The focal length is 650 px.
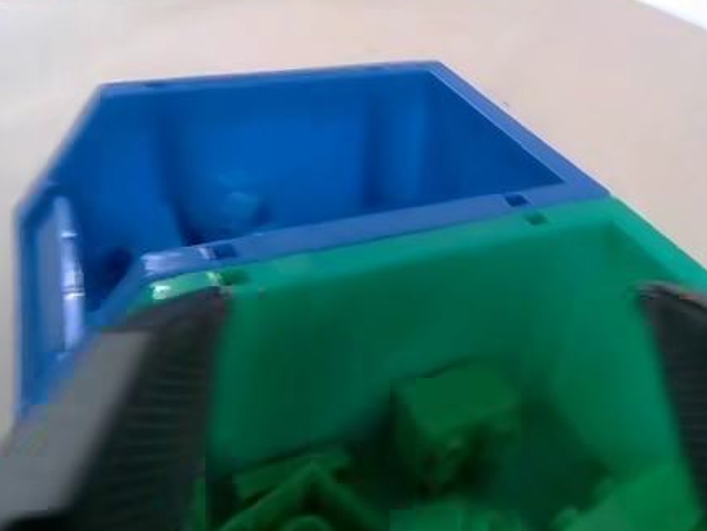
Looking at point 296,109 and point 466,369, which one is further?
point 296,109

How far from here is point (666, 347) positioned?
0.09 m

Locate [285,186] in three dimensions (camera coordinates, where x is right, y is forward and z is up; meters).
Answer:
(-0.029, 0.286, 0.034)

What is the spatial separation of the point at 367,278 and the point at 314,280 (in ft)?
0.05

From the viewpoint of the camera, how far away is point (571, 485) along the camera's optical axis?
0.641ft

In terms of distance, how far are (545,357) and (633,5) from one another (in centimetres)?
67.6

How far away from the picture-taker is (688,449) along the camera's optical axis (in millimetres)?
85

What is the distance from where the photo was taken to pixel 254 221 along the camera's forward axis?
28.7 centimetres

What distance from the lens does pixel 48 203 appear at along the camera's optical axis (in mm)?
249

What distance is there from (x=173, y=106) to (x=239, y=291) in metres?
0.12

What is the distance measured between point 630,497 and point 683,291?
0.10 m

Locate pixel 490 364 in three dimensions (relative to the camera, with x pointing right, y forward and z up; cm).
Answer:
(4.5, 20.9, -3.2)

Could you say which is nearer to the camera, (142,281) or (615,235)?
(142,281)

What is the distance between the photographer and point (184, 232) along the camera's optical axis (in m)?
0.28

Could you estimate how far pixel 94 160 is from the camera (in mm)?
251

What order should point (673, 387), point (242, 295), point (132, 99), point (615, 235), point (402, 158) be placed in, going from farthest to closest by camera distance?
point (402, 158) > point (132, 99) > point (615, 235) > point (242, 295) > point (673, 387)

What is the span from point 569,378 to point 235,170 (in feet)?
0.51

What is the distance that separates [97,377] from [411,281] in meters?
0.12

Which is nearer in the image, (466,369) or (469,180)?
(466,369)

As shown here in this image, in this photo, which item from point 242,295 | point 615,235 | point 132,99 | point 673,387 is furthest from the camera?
point 132,99

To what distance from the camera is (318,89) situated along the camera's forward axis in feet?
0.89

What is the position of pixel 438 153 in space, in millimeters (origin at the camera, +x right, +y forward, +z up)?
(37, 283, 49)

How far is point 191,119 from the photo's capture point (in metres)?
0.26
